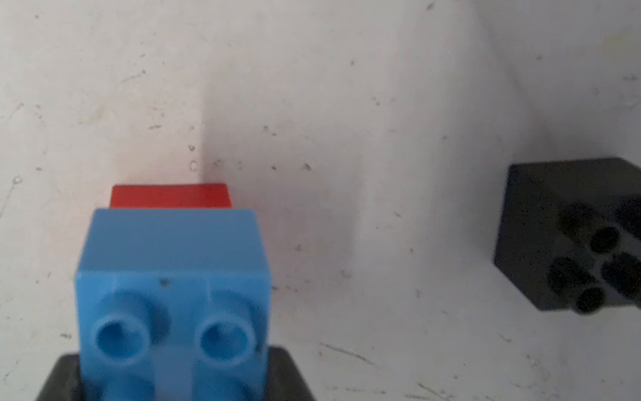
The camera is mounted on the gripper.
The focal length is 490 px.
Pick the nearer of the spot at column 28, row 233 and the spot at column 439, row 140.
the spot at column 28, row 233
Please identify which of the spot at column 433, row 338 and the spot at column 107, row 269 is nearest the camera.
the spot at column 107, row 269
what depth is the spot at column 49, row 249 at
13.0 centimetres
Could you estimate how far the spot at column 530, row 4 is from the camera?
13.9 centimetres
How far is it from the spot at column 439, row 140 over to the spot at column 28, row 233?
11.7 centimetres
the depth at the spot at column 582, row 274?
15.4 centimetres
